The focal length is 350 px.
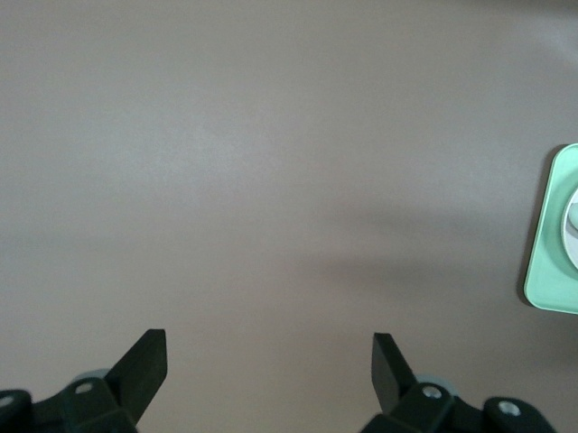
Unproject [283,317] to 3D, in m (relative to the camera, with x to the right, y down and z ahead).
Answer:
(-0.015, 0.161, 0.581)

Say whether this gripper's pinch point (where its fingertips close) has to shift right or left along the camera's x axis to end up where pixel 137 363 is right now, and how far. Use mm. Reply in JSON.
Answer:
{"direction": "left", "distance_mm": 45}

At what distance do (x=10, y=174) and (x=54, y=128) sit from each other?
0.107 metres

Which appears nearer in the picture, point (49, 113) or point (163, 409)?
point (49, 113)

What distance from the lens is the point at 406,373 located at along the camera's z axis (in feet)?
0.384

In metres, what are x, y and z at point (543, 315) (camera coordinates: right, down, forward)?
(0.414, 0.157, 0.571)

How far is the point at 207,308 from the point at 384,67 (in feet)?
1.573

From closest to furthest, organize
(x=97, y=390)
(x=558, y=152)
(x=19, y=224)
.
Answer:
1. (x=97, y=390)
2. (x=558, y=152)
3. (x=19, y=224)

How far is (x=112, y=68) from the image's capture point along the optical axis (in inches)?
21.45

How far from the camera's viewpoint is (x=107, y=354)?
0.595 metres

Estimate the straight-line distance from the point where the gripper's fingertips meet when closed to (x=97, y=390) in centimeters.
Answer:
7.8

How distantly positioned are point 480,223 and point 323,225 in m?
0.252

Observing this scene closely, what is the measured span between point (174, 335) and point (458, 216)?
1.661 ft

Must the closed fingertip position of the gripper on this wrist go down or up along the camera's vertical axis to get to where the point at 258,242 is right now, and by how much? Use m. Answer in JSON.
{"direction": "up", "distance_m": 0.027}

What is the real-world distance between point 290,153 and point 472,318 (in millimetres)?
404

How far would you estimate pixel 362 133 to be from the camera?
1.796 feet

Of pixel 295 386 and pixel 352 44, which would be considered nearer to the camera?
pixel 352 44

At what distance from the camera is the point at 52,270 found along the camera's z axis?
0.581m

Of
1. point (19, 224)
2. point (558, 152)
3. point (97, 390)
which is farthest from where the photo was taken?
point (19, 224)

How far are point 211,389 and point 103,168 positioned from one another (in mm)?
411

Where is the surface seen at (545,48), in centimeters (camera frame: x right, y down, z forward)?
(38.6, -26.2, 52.8)

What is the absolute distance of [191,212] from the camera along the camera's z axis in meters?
0.566

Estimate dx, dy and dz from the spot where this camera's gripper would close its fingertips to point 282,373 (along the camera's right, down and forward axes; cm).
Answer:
(-0.6, 19.7, 42.6)

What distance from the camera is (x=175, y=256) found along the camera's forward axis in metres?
0.574

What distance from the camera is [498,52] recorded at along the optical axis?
53.0 cm

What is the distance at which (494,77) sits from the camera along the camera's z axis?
53.4 centimetres
